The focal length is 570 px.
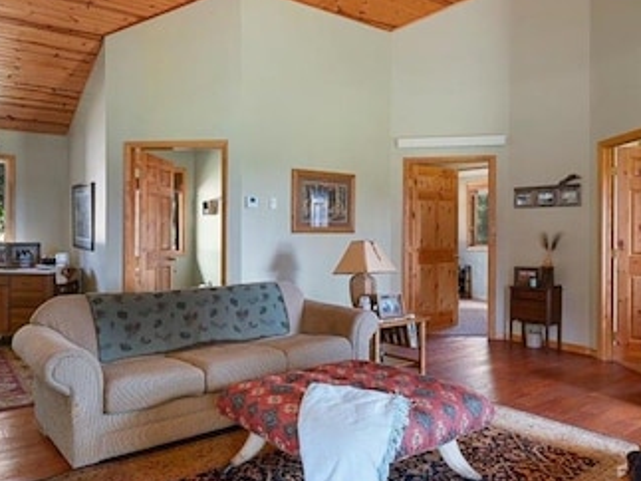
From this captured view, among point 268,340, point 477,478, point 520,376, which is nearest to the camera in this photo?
point 477,478

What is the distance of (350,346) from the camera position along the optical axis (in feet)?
12.6

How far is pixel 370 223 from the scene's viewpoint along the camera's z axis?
6.09 meters

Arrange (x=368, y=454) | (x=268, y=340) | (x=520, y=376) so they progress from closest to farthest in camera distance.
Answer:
(x=368, y=454), (x=268, y=340), (x=520, y=376)

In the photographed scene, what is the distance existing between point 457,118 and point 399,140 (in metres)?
0.64

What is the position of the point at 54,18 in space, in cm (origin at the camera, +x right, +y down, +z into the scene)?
(-230, -191, 495)

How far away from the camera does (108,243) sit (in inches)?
211

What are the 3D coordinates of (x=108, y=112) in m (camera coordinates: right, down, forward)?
(-1.95, -1.18, 5.28)

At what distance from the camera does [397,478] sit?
270 cm

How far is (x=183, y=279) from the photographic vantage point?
291 inches

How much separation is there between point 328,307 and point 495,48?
3.48 meters

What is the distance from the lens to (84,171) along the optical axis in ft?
19.9

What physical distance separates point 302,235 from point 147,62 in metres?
2.14

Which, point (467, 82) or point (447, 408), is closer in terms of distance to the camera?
point (447, 408)

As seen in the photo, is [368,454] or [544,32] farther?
[544,32]

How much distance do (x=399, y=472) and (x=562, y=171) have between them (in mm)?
3758

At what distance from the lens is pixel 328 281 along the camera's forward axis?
572cm

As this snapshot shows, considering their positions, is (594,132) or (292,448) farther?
(594,132)

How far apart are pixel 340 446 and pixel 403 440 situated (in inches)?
10.4

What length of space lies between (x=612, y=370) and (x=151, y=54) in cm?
485

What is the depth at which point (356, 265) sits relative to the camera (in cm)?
440

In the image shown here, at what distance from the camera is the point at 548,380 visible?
4.42 m

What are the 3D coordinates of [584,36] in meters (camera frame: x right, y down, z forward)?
(2.43, -1.87, 5.24)
